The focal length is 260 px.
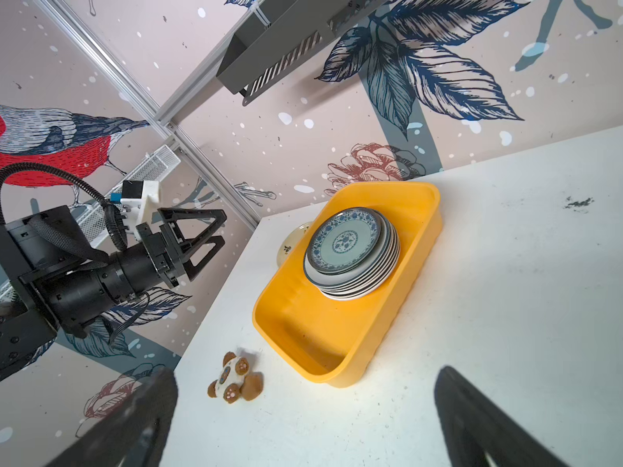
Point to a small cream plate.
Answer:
(289,244)

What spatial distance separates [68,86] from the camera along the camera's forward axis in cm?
60.7

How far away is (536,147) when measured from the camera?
473 mm

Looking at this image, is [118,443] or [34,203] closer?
[118,443]

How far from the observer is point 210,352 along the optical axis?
2.017 feet

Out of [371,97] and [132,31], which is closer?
[371,97]

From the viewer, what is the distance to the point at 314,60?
1.695 feet

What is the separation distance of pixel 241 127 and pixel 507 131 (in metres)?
0.593

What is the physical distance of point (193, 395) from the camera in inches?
21.85

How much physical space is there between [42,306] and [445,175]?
0.647 meters

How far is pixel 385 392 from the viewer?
1.158 ft

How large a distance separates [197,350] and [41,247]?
46.0 cm

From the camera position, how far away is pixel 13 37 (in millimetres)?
545

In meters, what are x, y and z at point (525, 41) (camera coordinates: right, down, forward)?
(0.316, -0.267, 0.389)

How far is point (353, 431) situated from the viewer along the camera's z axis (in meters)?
0.345

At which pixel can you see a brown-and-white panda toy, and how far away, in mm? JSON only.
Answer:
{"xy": [235, 378], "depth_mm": 475}

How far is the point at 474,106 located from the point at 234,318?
65.5 centimetres

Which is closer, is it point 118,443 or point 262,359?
point 118,443

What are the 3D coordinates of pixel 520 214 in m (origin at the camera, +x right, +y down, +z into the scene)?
(0.314, -0.027, 0.399)
